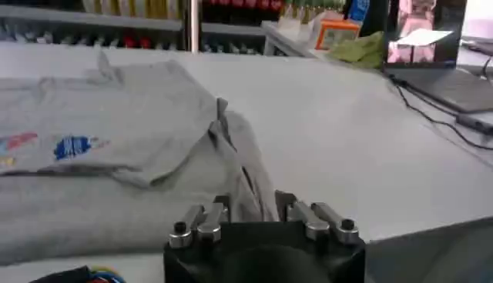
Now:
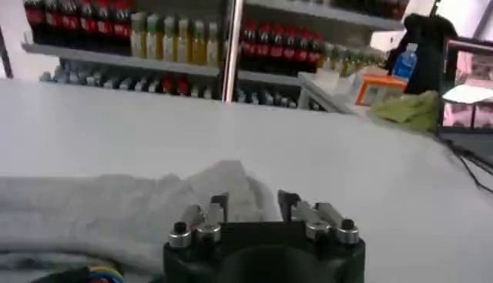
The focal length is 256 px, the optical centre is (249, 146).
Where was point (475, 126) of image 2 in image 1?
[414, 61]
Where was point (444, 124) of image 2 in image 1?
[389, 60]
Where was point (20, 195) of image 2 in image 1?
[38, 136]
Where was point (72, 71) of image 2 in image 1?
[17, 33]
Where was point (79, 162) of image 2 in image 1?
[77, 110]
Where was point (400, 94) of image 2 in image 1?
[354, 37]
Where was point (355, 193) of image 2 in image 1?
[312, 117]
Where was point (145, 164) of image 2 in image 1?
[136, 107]
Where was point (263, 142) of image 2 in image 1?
[234, 85]
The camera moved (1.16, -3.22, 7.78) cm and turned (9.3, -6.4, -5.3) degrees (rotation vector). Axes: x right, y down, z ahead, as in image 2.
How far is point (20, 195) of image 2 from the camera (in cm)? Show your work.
Same point in image 1: (38, 136)
Lens distortion: small
Without the rotation = (38, 136) rotated by (-9.3, 6.4, 5.3) degrees = (82, 160)
Parallax in x = 82 - 20 = 62 px
Pixels from centre = 82 - 249 = -167 px
Depth = (focal length * move right - pixels from centre * move ahead) / parallax = (256 * 1.16 - (-167) * 7.78) / 62 = (296.96 - (-1299.26)) / 62 = 1596.22 / 62 = 25.7 cm
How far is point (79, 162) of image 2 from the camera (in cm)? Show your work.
Same point in image 1: (77, 110)
Lens distortion: small
Without the rotation = (77, 110) rotated by (-9.3, 6.4, 5.3) degrees = (120, 139)
Parallax in x = 120 - 79 = 41 px
Pixels from centre = 120 - 249 = -129 px
Depth = (focal length * move right - pixels from centre * move ahead) / parallax = (256 * 1.16 - (-129) * 7.78) / 41 = (296.96 - (-1003.62)) / 41 = 1300.58 / 41 = 31.7 cm
